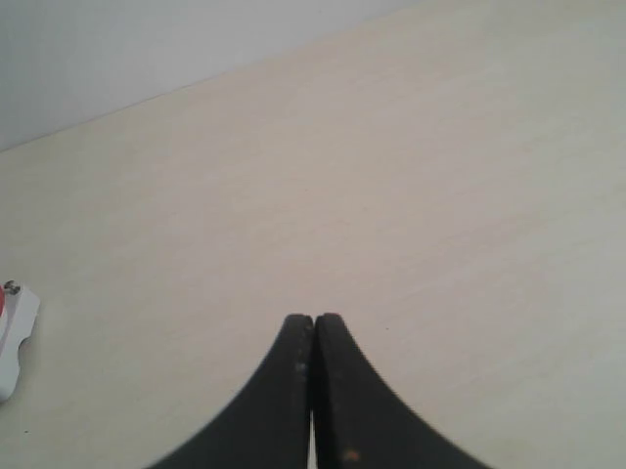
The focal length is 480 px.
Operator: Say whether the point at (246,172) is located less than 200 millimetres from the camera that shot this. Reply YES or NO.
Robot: NO.
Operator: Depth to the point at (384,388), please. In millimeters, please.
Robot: 83 millimetres.
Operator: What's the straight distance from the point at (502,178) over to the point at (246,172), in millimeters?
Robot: 216 millimetres.
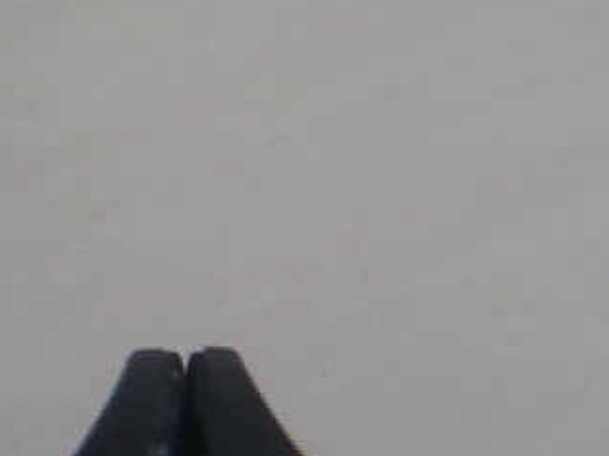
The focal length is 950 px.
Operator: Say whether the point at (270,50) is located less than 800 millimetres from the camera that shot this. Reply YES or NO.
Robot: YES.
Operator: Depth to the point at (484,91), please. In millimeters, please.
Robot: 384 millimetres.
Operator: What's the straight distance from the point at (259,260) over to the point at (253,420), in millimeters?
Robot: 247 millimetres.
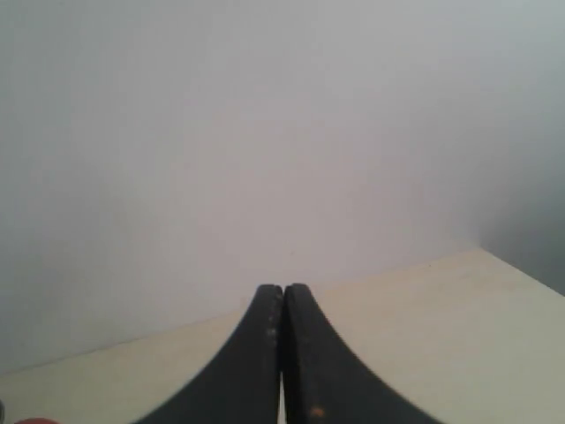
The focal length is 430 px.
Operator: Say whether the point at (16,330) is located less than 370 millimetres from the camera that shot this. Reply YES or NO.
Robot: NO.
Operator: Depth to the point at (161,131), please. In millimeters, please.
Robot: 623 millimetres.
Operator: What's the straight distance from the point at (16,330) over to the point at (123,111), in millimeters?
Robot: 395 millimetres.
